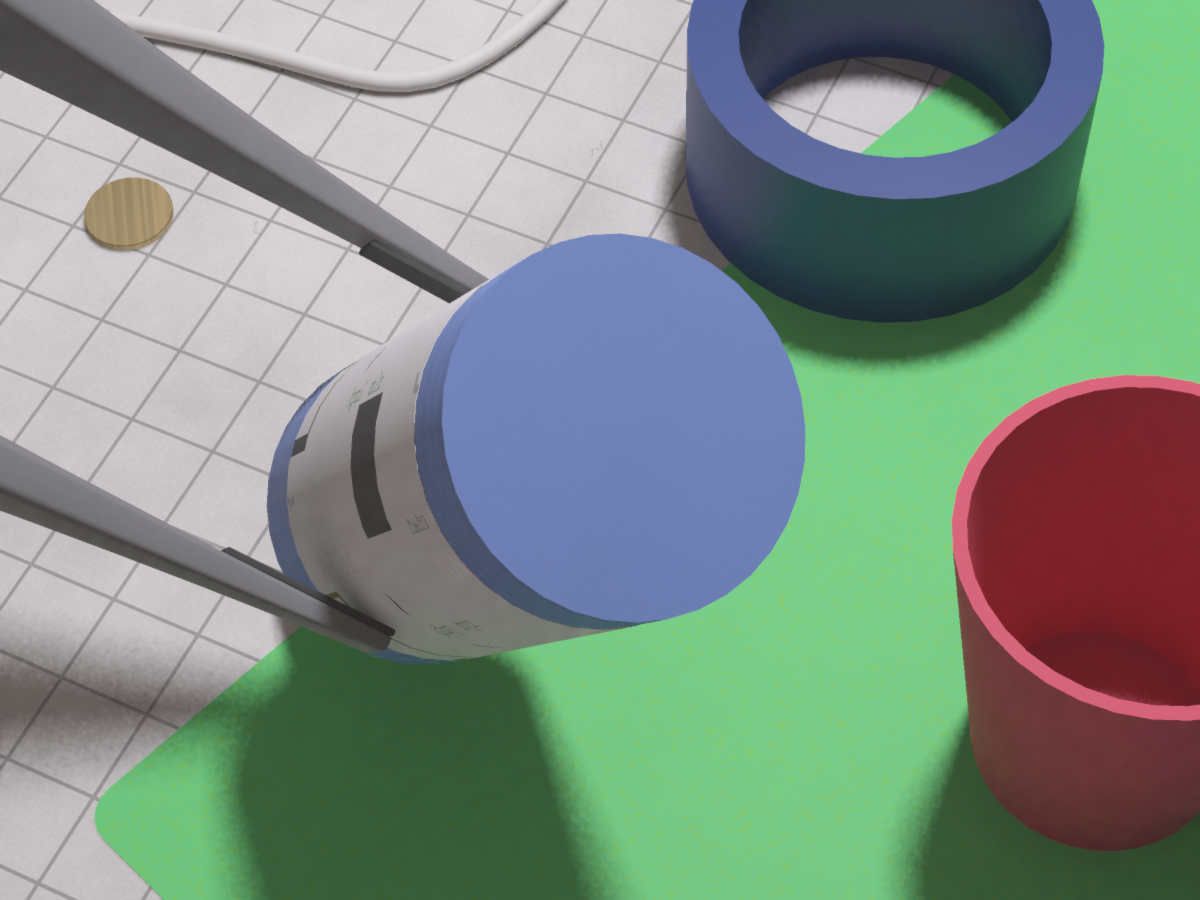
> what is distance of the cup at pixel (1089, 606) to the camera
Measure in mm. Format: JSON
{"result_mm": 568}
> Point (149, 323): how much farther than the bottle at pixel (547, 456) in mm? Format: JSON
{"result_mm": 216}
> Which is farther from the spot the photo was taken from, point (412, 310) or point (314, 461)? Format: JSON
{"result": "point (412, 310)"}
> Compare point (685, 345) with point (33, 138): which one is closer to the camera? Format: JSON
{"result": "point (685, 345)"}
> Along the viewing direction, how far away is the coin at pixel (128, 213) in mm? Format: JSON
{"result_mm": 652}
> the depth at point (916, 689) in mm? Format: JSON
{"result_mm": 572}
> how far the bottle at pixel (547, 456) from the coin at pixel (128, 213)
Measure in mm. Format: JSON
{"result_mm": 266}
